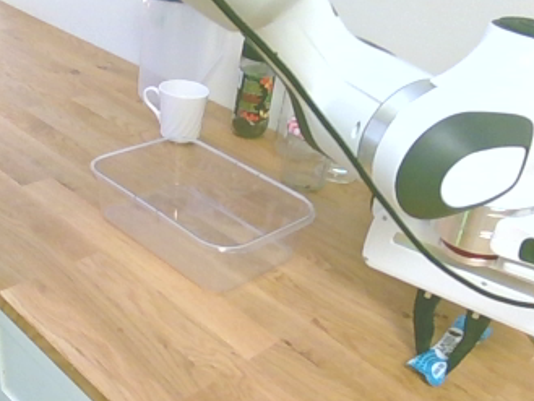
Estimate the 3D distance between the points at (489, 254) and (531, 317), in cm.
7.6
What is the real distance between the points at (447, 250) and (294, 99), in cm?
20.3
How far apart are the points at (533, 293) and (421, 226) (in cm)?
11.0
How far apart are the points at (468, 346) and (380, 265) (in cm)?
11.6
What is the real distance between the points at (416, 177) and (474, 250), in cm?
13.8
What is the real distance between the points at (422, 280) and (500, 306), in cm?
7.3
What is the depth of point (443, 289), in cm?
60.3
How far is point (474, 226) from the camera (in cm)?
52.1
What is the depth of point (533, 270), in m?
0.522
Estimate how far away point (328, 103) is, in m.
0.501
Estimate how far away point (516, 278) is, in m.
0.549
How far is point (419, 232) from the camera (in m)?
0.591
